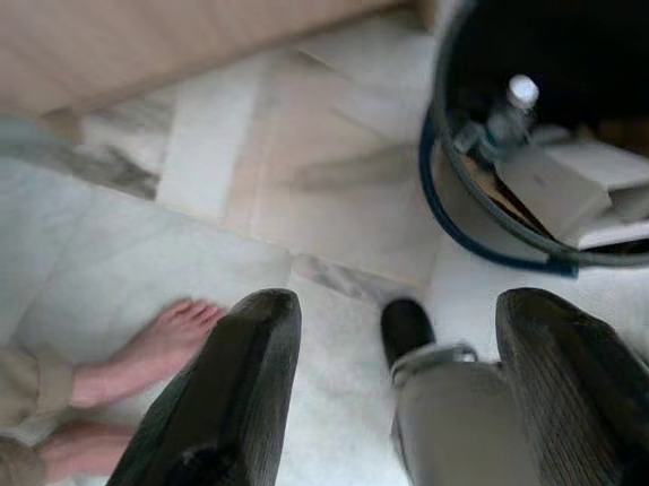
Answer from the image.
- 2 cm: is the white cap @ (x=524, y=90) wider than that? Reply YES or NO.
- YES
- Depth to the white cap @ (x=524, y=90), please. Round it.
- 52 cm
